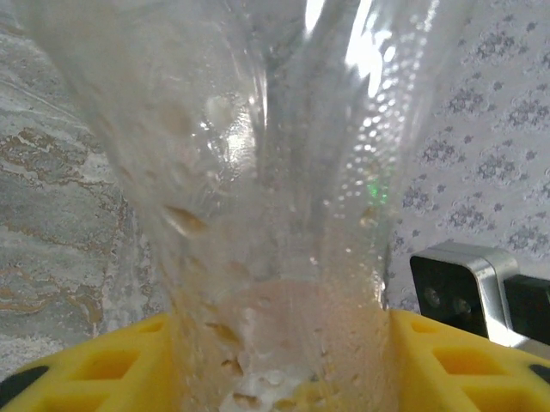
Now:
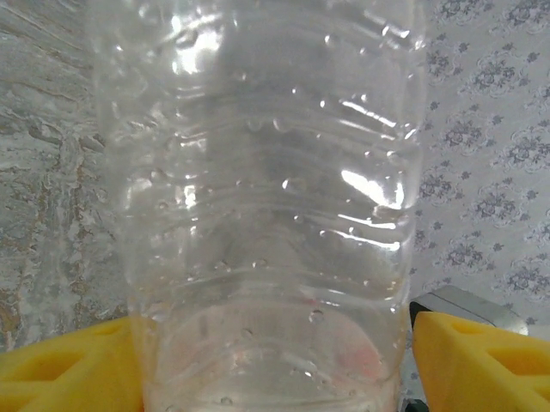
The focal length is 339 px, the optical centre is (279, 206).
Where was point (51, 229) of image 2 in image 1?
[127, 236]
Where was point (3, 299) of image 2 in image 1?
[90, 294]
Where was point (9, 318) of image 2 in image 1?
[95, 311]
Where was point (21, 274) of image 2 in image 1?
[104, 274]
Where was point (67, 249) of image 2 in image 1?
[139, 255]
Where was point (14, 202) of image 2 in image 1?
[101, 212]
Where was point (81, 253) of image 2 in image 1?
[149, 259]
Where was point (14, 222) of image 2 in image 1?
[100, 229]
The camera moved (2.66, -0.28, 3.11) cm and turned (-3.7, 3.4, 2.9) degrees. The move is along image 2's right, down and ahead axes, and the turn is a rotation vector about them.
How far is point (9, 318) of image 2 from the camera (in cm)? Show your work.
In image 1: (95, 311)
Lens distortion: small
Without the rotation = (95, 311) rotated by (3.7, -3.4, -2.9) degrees = (77, 300)
Shift in x = 77 - 9 = 68 px
Pixels from centre = 77 - 279 = -202 px
Depth = (focal length · move right - pixels from centre · move ahead) / shift = (339 · 2.66 - (-202) · 3.11) / 68 = (901.74 - (-628.22)) / 68 = 1529.96 / 68 = 22.5 cm
